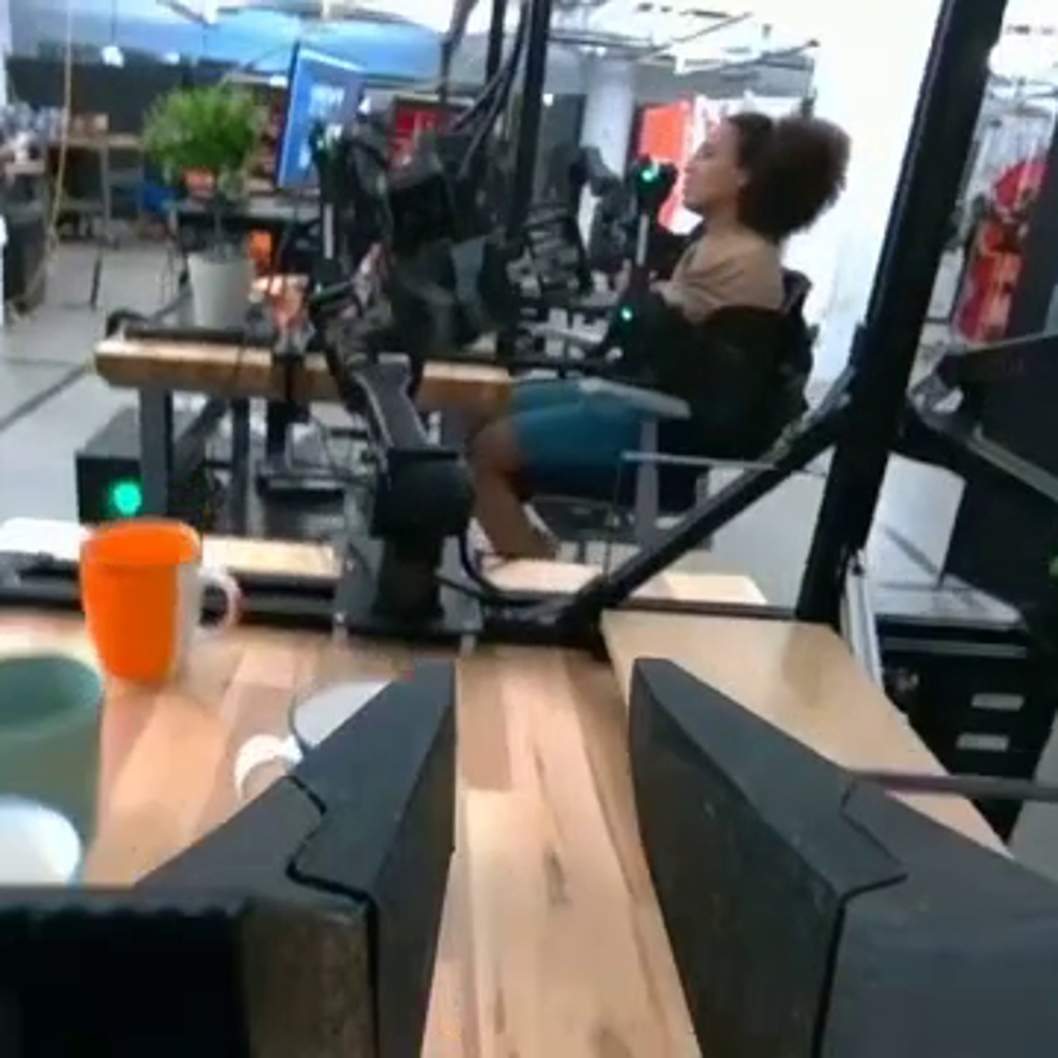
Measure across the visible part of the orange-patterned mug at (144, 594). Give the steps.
Actual size ~ 11.2 cm
Opposite edges: (95, 534), (190, 650)
Size in the image = sqrt((190 - 95)**2 + (650 - 534)**2) = 150 px
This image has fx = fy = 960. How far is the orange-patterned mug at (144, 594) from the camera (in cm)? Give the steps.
Distance = focal length * actual size / size in the image = 960 * 11.2 / 150 = 71.7 cm
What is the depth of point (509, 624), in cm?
83.1
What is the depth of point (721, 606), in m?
0.838
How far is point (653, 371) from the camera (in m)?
1.913
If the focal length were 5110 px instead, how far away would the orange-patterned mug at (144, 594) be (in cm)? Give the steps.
Distance = focal length * actual size / size in the image = 5110 * 11.2 / 150 = 381.5 cm
